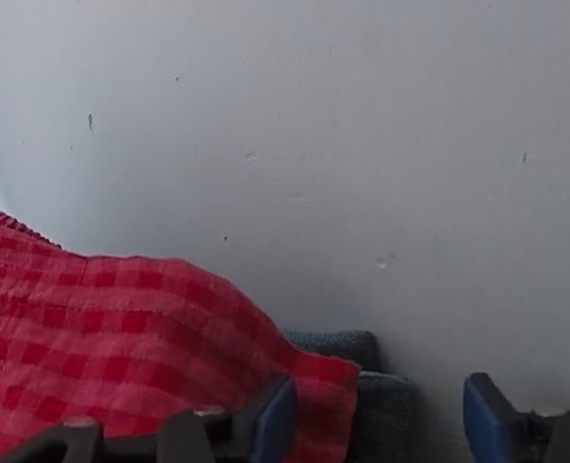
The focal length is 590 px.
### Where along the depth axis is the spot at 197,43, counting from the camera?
24.1 centimetres.

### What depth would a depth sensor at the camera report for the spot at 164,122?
27.6 centimetres.

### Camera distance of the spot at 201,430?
9.0 centimetres.

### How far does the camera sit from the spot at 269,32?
21.2 centimetres.

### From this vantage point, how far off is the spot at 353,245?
22.5 centimetres.

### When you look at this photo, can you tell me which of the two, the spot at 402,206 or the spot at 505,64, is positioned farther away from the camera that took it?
The spot at 402,206.

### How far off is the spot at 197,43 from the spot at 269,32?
4.3 centimetres.

